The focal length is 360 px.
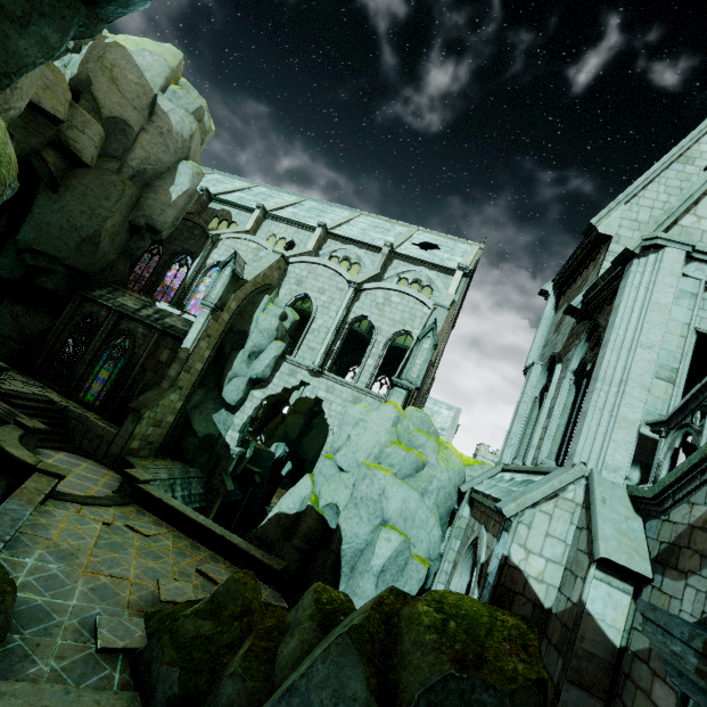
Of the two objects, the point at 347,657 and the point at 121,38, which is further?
the point at 121,38

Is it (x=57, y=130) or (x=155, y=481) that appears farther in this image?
(x=57, y=130)

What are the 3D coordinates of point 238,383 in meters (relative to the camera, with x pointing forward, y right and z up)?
(22.88, -7.26, -1.86)

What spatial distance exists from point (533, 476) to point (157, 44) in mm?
34687

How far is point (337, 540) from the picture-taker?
13.7 meters

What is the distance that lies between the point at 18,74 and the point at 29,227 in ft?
69.7

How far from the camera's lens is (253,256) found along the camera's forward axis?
26.6 meters

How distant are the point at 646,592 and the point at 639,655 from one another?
845 mm

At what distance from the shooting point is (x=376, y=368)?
2276 centimetres

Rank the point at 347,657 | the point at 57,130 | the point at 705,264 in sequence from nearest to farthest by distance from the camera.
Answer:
the point at 347,657 < the point at 705,264 < the point at 57,130

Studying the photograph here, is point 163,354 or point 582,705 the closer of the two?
point 582,705

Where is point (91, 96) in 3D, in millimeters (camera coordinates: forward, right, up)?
(21574, -15574, 15289)

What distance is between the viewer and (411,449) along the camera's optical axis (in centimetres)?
1527

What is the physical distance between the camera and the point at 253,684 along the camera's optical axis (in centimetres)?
605

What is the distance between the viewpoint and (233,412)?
23234mm

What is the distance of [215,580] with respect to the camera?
40.0 ft

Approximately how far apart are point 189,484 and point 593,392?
811 inches

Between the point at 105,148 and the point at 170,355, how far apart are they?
1390cm

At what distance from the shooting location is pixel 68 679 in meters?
6.76

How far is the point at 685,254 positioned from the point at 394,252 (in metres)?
22.0

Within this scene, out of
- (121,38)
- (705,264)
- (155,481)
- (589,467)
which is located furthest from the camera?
(121,38)

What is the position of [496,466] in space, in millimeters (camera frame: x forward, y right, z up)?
(13775, 5401, -4251)

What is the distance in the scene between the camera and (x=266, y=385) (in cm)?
2342
